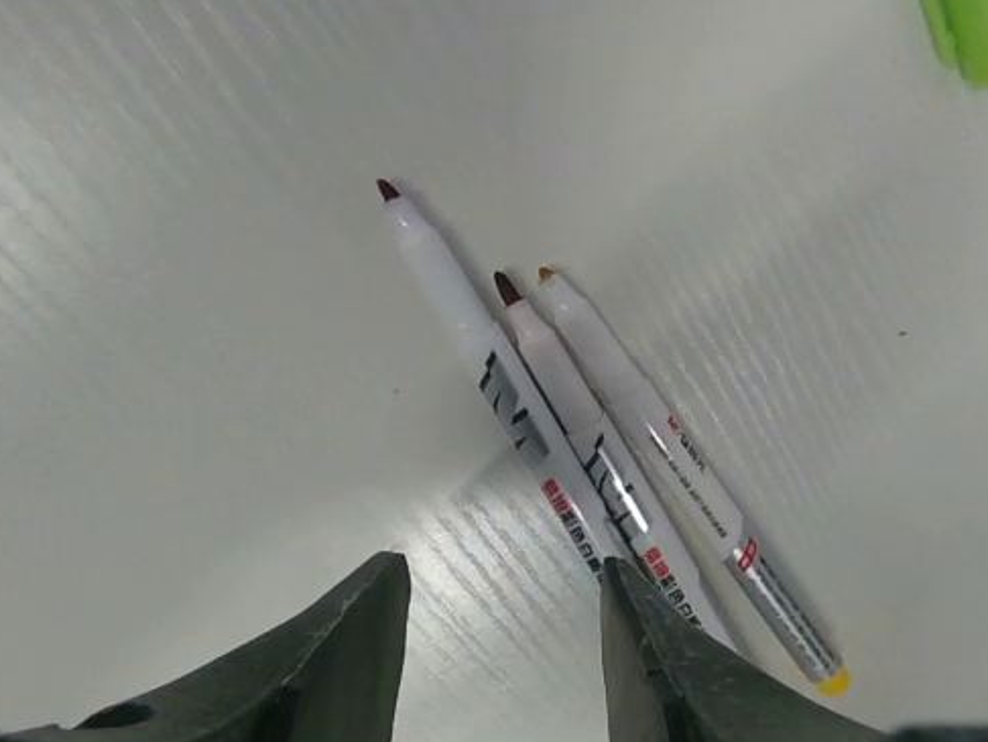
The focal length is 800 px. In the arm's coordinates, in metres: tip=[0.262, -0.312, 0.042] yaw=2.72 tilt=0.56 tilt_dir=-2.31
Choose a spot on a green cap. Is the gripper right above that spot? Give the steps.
Green cap: at (974, 17)
Spot straight below the gripper: (519, 517)
Offset right in the picture ~ 0.086 m
Offset up in the picture ~ 0.099 m
Picture right, in the arm's axes = (cos(yaw), sin(yaw)) = (cos(2.72), sin(2.72)) = (-0.912, 0.409)
Picture up, in the arm's axes = (-sin(yaw), cos(yaw)) = (-0.409, -0.912)
Move = offset right * picture right + offset up * picture up = 0.086 * (-0.912, 0.409) + 0.099 * (-0.409, -0.912) = (-0.119, -0.055) m
New position = tip + move = (0.262, -0.312) + (-0.119, -0.055) = (0.143, -0.367) m
Length of the move = sqrt((-0.119)**2 + (-0.055)**2) = 0.131 m
Lined up (within 0.02 m)? 0.131 >= 0.02, so no
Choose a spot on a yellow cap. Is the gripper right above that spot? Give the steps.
Yellow cap: at (838, 682)
Spot straight below the gripper: (519, 517)
Offset right in the picture ~ 0.082 m
Offset up in the picture ~ -0.051 m
Picture right, in the arm's axes = (cos(yaw), sin(yaw)) = (cos(2.72), sin(2.72)) = (-0.912, 0.409)
Picture up, in the arm's axes = (-sin(yaw), cos(yaw)) = (-0.409, -0.912)
Move = offset right * picture right + offset up * picture up = 0.082 * (-0.912, 0.409) + (-0.051) * (-0.409, -0.912) = (-0.054, 0.080) m
New position = tip + move = (0.262, -0.312) + (-0.054, 0.080) = (0.208, -0.232) m
Length of the move = sqrt((-0.054)**2 + 0.080**2) = 0.097 m
Lined up (within 0.02 m)? 0.097 >= 0.02, so no
